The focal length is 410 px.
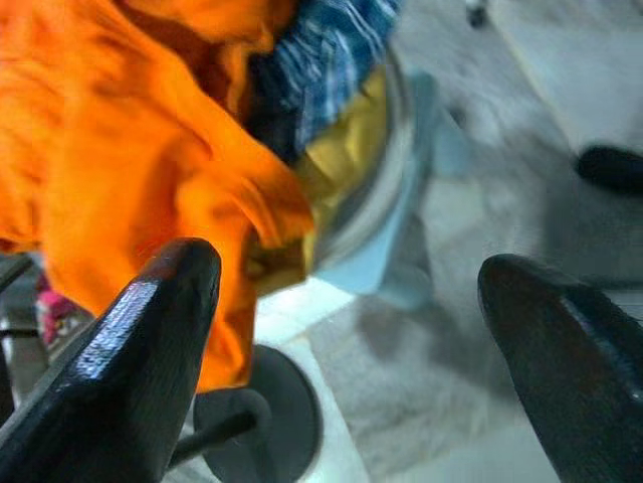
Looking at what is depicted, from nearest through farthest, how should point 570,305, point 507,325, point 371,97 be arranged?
point 570,305
point 507,325
point 371,97

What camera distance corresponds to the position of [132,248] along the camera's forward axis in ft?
0.551

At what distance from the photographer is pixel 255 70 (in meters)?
0.215

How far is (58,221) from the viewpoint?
17.6cm

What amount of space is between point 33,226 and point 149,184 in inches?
5.32

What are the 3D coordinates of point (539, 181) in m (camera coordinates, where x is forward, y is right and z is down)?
(0.689, 0.368, -0.099)

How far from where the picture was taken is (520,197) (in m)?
0.696

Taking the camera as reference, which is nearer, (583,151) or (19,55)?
(19,55)

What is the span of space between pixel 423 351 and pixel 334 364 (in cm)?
17.3

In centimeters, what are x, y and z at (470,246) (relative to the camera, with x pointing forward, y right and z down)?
(71.4, 26.0, 1.1)

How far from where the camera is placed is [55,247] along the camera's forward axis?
0.572 feet

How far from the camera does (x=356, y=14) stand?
0.644 ft

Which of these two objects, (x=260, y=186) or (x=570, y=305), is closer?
(x=570, y=305)

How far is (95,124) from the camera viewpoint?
179mm

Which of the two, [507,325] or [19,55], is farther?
[19,55]

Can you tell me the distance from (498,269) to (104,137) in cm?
16.7

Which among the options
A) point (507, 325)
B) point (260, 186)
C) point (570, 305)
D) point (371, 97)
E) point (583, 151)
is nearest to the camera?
point (570, 305)

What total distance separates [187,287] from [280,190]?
0.081 m

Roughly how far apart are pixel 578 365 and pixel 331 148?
0.153 m

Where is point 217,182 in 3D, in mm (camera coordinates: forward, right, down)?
(157, -40, -22)

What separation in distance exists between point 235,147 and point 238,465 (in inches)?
32.27

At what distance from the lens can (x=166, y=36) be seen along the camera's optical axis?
0.193m

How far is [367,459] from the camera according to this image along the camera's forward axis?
2.405 feet
